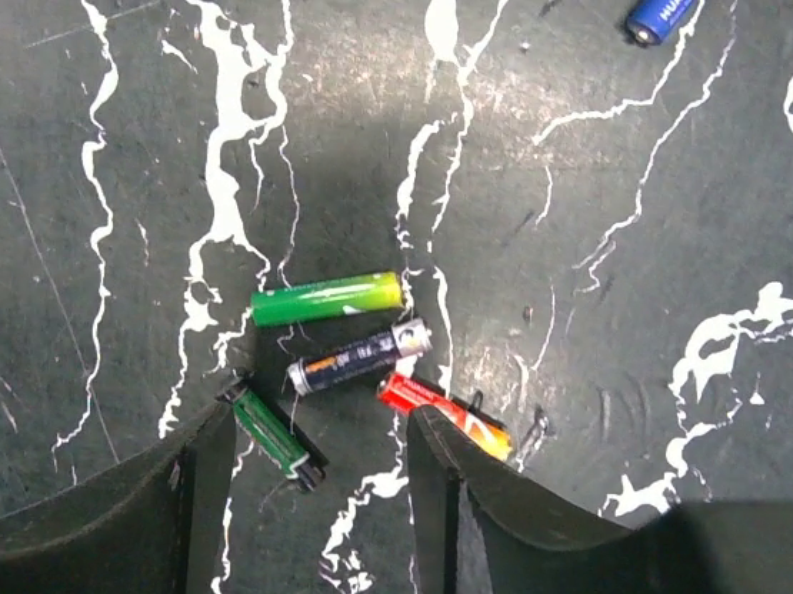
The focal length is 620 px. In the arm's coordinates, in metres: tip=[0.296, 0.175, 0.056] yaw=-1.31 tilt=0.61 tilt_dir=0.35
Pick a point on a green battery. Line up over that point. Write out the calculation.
Green battery: pixel (367, 293)
Spot straight below the gripper: (328, 372)
Error right in the image ≈ 0.012 m
Error up in the image ≈ 0.024 m
Image right, in the arm's axes = (cos(yaw), sin(yaw)) = (cos(-1.31), sin(-1.31)) = (0.258, -0.966)
Image up, in the arm's axes = (-sin(yaw), cos(yaw)) = (0.966, 0.258)
Move = error right · image right + error up · image up = 0.012 · (0.258, -0.966) + 0.024 · (0.966, 0.258) = (0.026, -0.005) m
Target = tip + move = (0.296, 0.175) + (0.026, -0.005) = (0.322, 0.170) m
Length of the move = √(0.026² + (-0.005)²) = 0.026 m
Lined up before moving (within 0.02 m)? 0.026 ≥ 0.02, so no
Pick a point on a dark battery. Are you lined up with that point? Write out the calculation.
Dark battery: pixel (396, 343)
Spot straight below the gripper: (328, 372)
Error right in the image ≈ 0.019 m
Error up in the image ≈ 0.009 m
Image right, in the arm's axes = (cos(yaw), sin(yaw)) = (cos(-1.31), sin(-1.31)) = (0.258, -0.966)
Image up, in the arm's axes = (-sin(yaw), cos(yaw)) = (0.966, 0.258)
Move = error right · image right + error up · image up = 0.019 · (0.258, -0.966) + 0.009 · (0.966, 0.258) = (0.014, -0.016) m
Target = tip + move = (0.296, 0.175) + (0.014, -0.016) = (0.310, 0.159) m
Length of the move = √(0.014² + (-0.016)²) = 0.021 m
Lined up (within 0.02 m)? 0.021 ≥ 0.02, so no
